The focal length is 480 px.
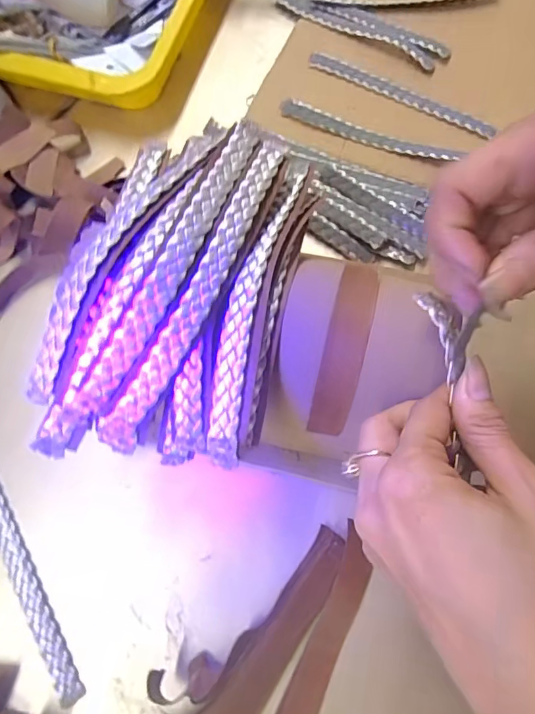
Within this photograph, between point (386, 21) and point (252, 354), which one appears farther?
point (386, 21)

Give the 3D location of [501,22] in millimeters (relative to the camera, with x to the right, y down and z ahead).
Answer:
(216, -308, 423)

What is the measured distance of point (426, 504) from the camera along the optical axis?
15.3 centimetres

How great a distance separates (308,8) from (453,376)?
0.402 metres

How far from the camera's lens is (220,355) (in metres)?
0.220

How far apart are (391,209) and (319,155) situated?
7.9cm

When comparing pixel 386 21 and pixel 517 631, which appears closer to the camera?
pixel 517 631

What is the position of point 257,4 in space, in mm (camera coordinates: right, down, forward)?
(-7, -332, 446)

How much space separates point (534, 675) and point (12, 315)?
0.375 m

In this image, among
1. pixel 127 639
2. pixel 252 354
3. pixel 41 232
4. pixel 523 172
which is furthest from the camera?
pixel 41 232

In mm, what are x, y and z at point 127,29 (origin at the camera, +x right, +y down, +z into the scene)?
(-126, -299, 439)

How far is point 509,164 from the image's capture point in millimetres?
165

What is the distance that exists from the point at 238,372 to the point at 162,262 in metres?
0.059

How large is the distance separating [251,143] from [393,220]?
149 millimetres

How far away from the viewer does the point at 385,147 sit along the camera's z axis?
0.382 metres

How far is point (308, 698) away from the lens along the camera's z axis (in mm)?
278

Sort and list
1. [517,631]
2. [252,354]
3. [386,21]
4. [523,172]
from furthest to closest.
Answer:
[386,21] > [252,354] > [523,172] > [517,631]

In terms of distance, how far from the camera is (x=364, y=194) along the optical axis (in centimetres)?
36.1

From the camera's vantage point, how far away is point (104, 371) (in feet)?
0.693

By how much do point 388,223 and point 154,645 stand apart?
0.326m

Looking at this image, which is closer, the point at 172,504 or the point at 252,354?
the point at 252,354

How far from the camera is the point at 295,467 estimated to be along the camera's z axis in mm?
310

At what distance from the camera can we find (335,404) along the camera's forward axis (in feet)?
0.792
